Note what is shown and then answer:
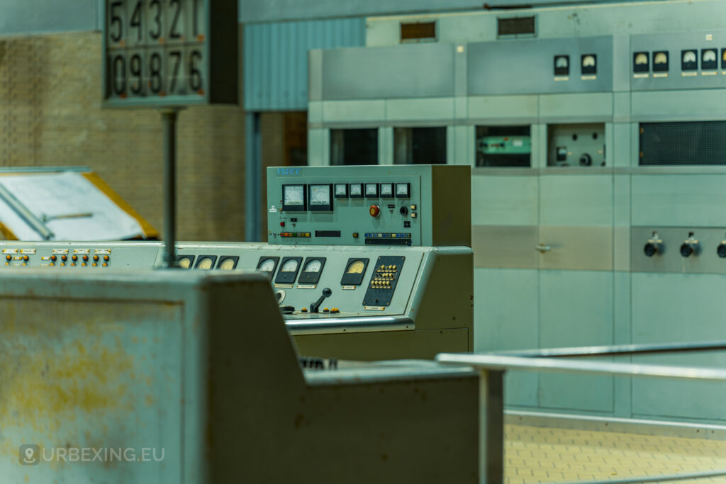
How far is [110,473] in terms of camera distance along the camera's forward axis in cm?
587

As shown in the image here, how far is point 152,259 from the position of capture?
1297 centimetres

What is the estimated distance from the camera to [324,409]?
6023 millimetres

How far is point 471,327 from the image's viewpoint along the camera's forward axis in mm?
11719

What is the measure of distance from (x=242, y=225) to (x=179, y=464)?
18542 mm

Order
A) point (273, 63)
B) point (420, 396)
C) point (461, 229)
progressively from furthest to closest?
point (273, 63) → point (461, 229) → point (420, 396)

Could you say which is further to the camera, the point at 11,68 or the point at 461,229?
the point at 11,68

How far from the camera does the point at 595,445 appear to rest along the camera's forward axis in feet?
46.8

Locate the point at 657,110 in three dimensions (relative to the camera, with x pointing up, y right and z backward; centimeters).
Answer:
(103, 230, -1482)

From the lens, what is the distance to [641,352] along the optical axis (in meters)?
5.87

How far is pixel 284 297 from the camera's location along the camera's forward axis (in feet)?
38.8

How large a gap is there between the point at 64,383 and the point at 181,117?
1794 centimetres

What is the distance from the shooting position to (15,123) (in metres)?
23.3

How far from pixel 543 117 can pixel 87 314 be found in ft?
32.4

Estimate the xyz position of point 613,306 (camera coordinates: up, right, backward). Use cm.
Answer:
(-51, 199, -1510)

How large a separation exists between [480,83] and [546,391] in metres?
2.61

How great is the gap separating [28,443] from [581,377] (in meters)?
9.39

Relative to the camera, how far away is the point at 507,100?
15648mm

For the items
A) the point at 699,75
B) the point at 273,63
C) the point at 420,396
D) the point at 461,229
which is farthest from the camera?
the point at 273,63

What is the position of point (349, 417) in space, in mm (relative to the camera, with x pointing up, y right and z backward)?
(-561, -44, -6090)

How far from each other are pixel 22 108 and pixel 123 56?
17.5 metres

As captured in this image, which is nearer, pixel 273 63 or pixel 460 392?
pixel 460 392

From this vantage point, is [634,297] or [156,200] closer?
[634,297]
